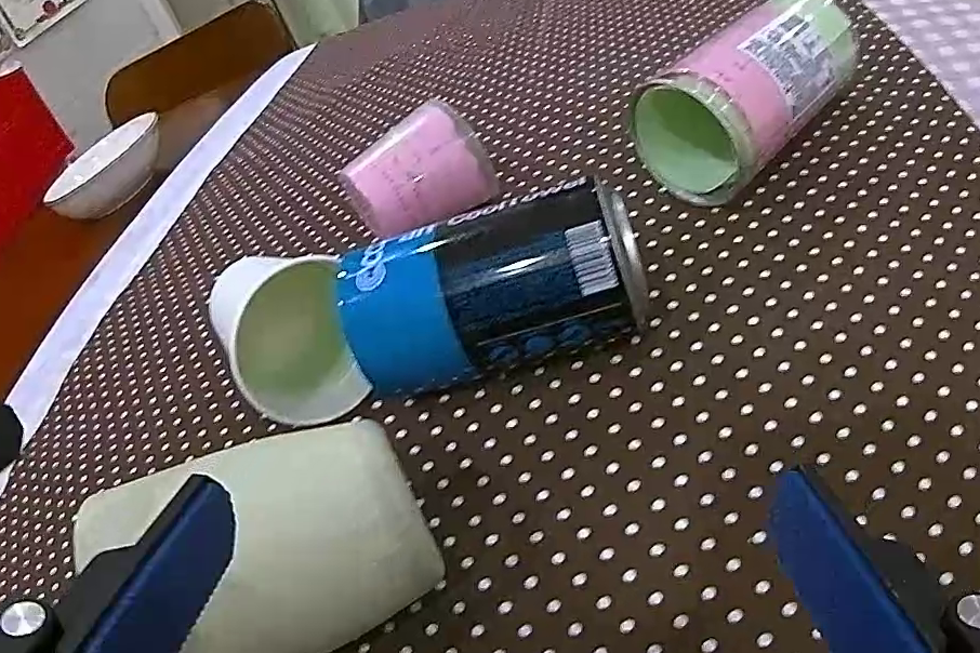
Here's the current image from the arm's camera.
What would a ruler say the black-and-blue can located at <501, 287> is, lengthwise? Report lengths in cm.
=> 11.2 centimetres
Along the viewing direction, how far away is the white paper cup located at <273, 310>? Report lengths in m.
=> 0.266 metres
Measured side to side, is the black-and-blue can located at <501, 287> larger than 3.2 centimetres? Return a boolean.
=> true
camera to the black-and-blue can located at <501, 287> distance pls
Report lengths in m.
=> 0.238 metres
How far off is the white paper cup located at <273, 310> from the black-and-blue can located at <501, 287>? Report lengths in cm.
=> 9.9 centimetres
